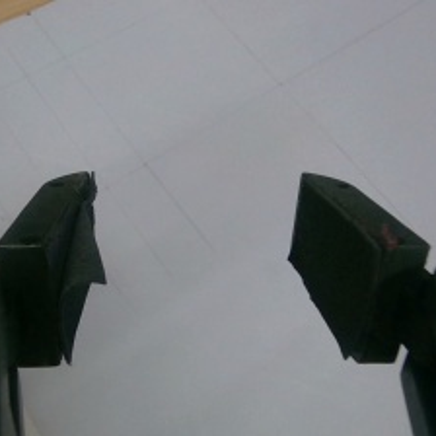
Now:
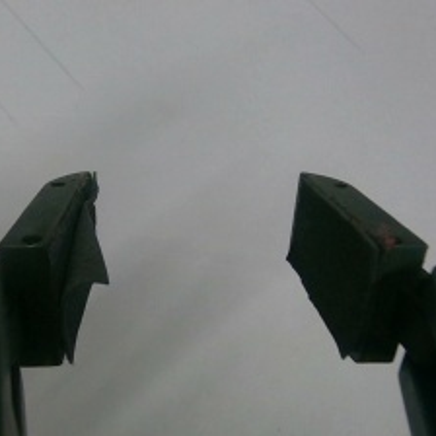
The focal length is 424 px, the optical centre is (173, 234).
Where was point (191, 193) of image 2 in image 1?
[288, 331]
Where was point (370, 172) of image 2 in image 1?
hidden
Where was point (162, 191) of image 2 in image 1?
[268, 329]
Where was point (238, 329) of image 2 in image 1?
[319, 434]
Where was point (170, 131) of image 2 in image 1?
[273, 284]
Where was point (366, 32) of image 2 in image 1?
[415, 209]
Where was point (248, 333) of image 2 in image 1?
out of view
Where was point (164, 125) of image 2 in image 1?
[269, 280]
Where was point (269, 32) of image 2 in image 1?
hidden
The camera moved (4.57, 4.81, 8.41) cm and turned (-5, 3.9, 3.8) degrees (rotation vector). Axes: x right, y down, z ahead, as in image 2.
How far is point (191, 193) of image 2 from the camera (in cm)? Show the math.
In image 1: (288, 331)
Lens distortion: small
With the camera's turn undone = (288, 331) rotated by (5, -3.9, -3.8) degrees = (261, 285)
Disparity in y = 285 - 193 = 92 px
Pixels from centre = 285 - 234 = 51 px
Depth = (focal length * move down - pixels from centre * move ahead) / disparity = (424 * 4.81 - 51 * 8.41) / 92 = (2039.44 - 428.91) / 92 = 1610.53 / 92 = 17.5 cm
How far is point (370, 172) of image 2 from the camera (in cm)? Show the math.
In image 1: hidden, so can't triangulate
Depth by eye ~ 18.7 cm
